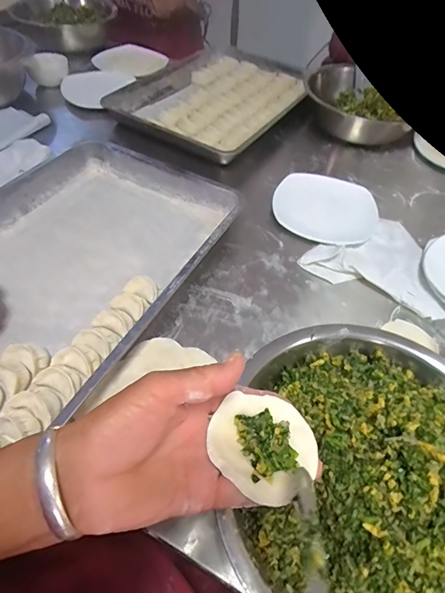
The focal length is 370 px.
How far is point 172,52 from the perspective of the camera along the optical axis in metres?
1.291

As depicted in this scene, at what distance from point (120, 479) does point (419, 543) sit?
24.4cm

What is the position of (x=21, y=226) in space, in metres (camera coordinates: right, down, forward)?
(-0.329, -0.114, 0.600)

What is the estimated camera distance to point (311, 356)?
40.7cm

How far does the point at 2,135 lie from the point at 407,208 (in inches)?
32.75

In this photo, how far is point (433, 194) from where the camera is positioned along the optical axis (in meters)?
0.730

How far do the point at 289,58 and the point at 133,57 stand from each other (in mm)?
960

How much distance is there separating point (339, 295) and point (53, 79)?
84.8 centimetres

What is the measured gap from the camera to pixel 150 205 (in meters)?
0.651

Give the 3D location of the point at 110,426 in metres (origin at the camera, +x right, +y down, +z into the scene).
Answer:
(-0.060, 0.070, 0.197)

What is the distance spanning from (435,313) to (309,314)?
0.187 metres

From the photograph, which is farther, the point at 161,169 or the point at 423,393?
the point at 161,169

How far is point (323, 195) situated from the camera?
0.650 m

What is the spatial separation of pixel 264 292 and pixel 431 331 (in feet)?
0.793

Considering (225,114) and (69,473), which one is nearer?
(69,473)

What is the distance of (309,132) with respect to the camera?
860 millimetres

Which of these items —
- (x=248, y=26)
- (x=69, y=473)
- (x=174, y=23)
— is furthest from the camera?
(x=248, y=26)

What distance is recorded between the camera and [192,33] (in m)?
1.283

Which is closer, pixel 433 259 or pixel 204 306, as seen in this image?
pixel 204 306

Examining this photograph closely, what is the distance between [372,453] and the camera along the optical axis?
0.320m

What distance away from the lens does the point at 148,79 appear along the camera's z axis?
0.886 metres

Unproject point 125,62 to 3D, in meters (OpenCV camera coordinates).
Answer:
(-0.267, -0.645, 1.009)

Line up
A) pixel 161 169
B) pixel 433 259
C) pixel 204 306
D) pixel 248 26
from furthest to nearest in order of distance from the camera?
pixel 248 26, pixel 161 169, pixel 433 259, pixel 204 306
